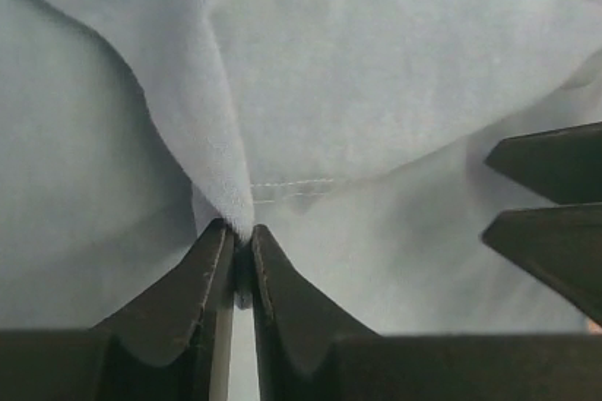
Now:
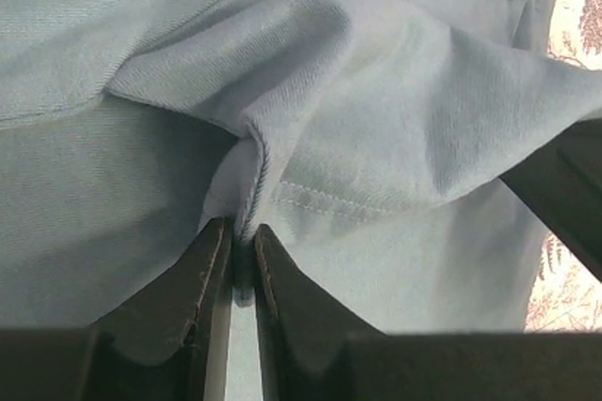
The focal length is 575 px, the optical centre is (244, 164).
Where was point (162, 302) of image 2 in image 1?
on the gripper
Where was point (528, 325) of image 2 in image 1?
out of view
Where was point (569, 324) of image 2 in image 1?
out of view
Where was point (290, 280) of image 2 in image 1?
on the gripper
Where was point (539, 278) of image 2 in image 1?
out of view
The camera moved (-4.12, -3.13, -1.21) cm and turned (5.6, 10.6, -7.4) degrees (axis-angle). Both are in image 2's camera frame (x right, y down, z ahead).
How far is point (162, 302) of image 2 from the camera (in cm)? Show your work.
Same point in image 1: it moves with the camera, so can't triangulate
Estimated depth ≈ 9.1 cm
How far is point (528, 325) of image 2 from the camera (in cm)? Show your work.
Same point in image 1: out of view, so can't triangulate
Estimated depth ≈ 34.5 cm
